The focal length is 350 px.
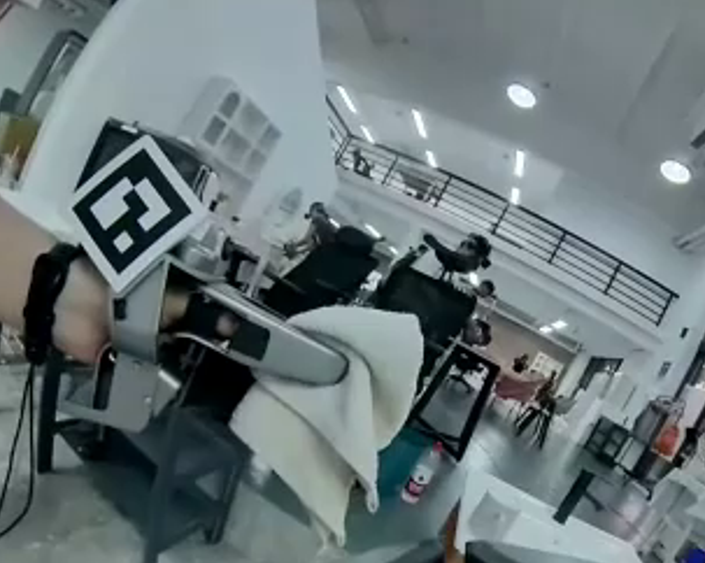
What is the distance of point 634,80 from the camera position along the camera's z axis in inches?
174.74

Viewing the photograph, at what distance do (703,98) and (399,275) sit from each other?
535.9 centimetres

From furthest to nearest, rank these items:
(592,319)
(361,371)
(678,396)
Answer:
1. (592,319)
2. (678,396)
3. (361,371)

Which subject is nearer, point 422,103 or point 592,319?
point 592,319

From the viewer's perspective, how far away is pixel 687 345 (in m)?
4.201

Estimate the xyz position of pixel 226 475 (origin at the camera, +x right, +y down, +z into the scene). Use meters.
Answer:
(-0.506, 0.692, 1.213)

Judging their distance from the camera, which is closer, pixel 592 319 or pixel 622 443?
pixel 622 443

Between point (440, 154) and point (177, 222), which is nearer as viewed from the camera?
point (177, 222)

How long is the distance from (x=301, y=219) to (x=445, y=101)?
416.3 centimetres

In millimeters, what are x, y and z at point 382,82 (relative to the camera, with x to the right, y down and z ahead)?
(483, -4451, 7738)

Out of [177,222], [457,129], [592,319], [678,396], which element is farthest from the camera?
[457,129]

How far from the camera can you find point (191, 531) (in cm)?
107.1

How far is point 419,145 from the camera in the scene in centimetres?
826.1

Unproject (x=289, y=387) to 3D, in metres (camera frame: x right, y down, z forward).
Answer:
(-0.044, 0.070, 0.236)

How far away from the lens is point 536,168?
6899mm

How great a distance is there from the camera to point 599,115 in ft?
18.021

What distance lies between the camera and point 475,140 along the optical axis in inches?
287.73

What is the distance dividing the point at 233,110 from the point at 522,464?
4.852 m

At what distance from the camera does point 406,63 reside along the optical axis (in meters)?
7.152

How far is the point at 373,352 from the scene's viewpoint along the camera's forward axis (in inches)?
10.06

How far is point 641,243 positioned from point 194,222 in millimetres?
8354

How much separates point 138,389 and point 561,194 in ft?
27.146

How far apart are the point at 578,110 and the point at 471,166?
2667 mm
